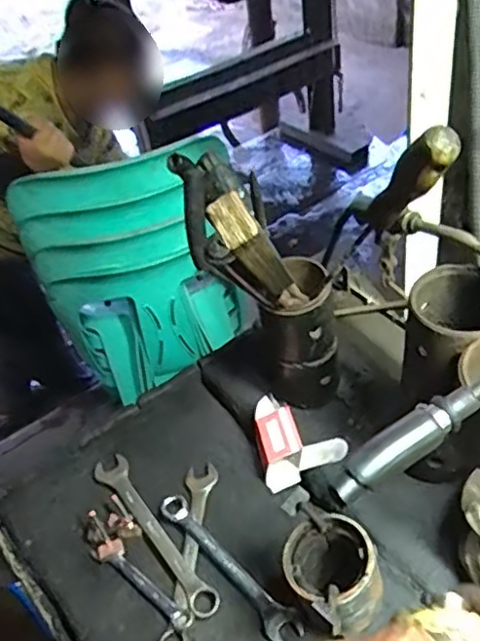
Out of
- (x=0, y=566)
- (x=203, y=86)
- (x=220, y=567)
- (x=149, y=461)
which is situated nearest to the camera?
(x=220, y=567)

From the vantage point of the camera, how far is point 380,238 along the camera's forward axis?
671 mm

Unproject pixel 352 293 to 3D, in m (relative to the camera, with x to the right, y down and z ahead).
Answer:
(0.160, -0.037, 0.871)

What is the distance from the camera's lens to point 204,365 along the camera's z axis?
2.701 ft

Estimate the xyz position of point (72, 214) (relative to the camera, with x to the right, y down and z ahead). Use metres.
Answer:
(-0.270, -0.170, 1.070)

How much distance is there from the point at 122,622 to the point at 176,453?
0.194m

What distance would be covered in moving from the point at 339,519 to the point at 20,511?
1.258 ft

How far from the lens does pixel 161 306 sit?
4.087 feet

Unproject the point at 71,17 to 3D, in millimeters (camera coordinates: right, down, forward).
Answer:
(-362, -659, 1463)

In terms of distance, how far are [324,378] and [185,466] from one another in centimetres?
19.1

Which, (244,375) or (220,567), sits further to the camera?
(244,375)

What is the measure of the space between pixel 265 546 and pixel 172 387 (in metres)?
0.243

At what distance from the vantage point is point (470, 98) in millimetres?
589

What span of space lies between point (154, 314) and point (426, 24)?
82.3cm

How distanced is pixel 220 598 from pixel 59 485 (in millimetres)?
247

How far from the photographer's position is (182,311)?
50.60 inches

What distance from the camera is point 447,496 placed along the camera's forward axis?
0.634 m

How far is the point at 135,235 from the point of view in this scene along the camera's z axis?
1106mm

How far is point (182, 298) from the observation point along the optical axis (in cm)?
125.4

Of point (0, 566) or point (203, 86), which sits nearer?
point (0, 566)

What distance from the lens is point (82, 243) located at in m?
1.110

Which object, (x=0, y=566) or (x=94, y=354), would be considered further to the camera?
(x=0, y=566)

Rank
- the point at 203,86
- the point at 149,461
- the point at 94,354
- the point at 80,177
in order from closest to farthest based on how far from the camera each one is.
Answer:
1. the point at 149,461
2. the point at 80,177
3. the point at 94,354
4. the point at 203,86
